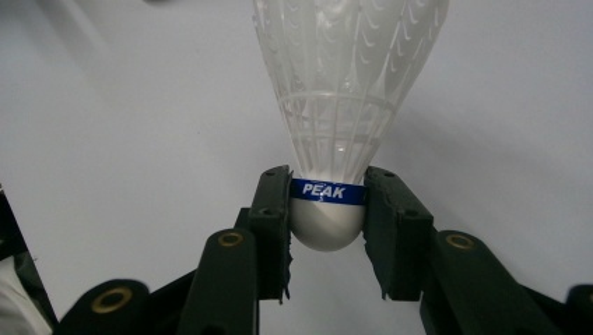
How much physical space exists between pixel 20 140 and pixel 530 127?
1.145 ft

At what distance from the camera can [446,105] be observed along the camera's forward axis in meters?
0.178

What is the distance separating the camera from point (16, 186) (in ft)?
0.720

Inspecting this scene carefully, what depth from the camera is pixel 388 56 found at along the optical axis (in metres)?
0.066

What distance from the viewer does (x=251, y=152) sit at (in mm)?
193

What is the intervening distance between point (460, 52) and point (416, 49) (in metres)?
0.150

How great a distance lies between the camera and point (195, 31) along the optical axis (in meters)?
0.239

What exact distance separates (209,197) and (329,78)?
0.139 metres

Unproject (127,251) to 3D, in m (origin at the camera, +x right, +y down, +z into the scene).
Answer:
(-0.103, 0.052, 0.186)

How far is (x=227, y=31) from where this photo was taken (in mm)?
233

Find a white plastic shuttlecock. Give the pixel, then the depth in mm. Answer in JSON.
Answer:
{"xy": [343, 84], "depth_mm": 69}

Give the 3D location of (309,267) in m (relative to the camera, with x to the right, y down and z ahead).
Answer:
(0.008, 0.053, 0.163)

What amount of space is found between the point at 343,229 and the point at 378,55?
1.76 inches

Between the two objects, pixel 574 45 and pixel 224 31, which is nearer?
pixel 574 45

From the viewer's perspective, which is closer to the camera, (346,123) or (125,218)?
(346,123)

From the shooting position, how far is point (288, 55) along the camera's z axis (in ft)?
0.229

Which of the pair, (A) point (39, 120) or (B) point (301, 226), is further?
(A) point (39, 120)

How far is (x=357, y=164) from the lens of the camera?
0.078 m
